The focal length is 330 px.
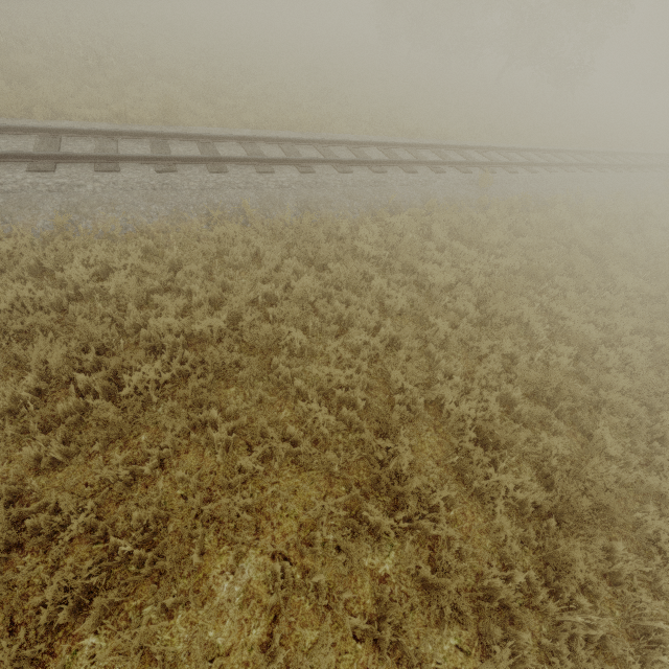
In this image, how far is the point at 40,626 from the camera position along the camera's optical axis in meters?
3.04

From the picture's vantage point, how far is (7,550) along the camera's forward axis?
3.51m

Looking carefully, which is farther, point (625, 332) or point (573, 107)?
point (573, 107)

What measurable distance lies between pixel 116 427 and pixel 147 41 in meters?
23.2

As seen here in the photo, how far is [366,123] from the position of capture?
14367 millimetres

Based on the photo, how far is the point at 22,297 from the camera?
5164 millimetres

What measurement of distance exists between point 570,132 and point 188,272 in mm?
25107

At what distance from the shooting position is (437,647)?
3.59 meters

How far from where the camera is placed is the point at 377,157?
11.5 meters

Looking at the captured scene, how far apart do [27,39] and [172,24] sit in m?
10.5

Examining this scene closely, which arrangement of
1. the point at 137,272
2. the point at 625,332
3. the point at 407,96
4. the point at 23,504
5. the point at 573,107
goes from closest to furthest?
the point at 23,504 → the point at 137,272 → the point at 625,332 → the point at 407,96 → the point at 573,107

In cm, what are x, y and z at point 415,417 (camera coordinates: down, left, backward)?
(130, -127, -525)

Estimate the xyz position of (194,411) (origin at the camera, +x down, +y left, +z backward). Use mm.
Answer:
(1075, 1952, -4680)

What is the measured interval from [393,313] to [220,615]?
17.8 feet

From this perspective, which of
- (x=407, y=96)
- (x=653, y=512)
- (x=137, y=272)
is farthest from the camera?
(x=407, y=96)

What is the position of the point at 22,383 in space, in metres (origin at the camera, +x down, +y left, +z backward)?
(0.64, 4.10, -4.40)

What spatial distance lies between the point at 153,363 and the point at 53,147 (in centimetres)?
683

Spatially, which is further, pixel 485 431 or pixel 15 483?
pixel 485 431

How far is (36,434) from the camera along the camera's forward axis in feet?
12.7

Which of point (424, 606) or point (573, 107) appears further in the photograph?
point (573, 107)

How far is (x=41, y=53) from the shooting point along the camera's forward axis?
44.0 feet

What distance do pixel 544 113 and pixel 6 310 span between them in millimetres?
33131

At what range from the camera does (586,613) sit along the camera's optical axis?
392cm
